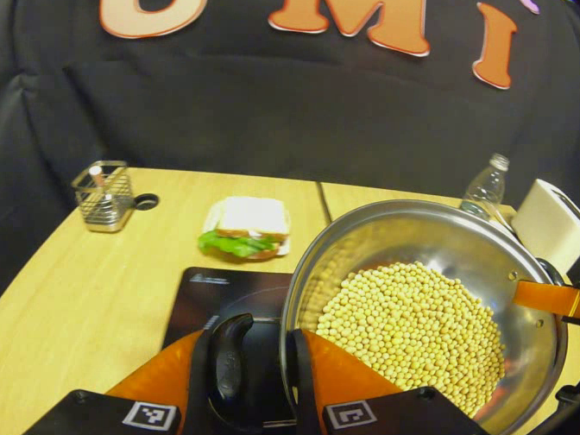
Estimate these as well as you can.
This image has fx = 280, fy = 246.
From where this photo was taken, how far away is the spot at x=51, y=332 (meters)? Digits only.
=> 0.216
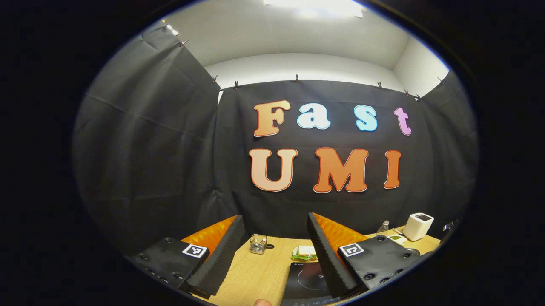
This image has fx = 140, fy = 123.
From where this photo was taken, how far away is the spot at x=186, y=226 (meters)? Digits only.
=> 0.520
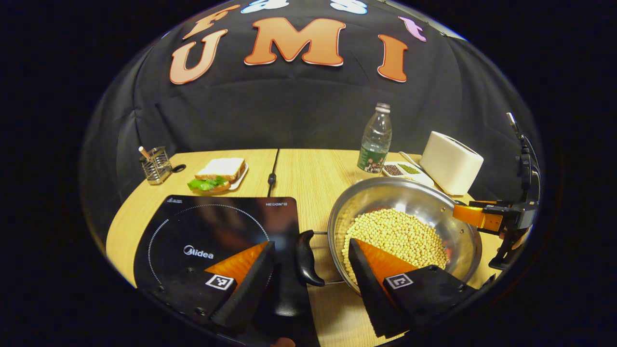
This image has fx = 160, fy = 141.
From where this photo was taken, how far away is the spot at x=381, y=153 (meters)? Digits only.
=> 0.292
